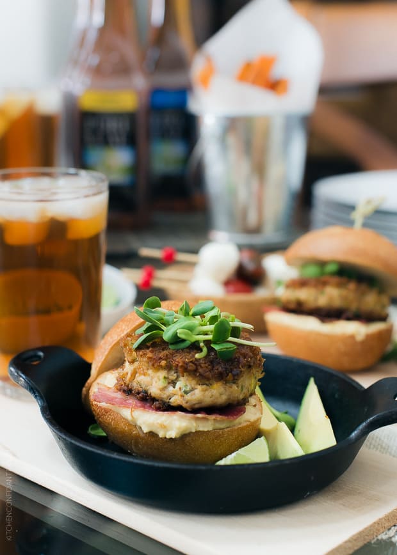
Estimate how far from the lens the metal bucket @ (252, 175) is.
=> That's 976 mm.
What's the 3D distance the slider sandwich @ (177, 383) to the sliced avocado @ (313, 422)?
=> roughly 75 mm
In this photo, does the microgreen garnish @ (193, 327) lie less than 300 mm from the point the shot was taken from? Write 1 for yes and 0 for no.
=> 0
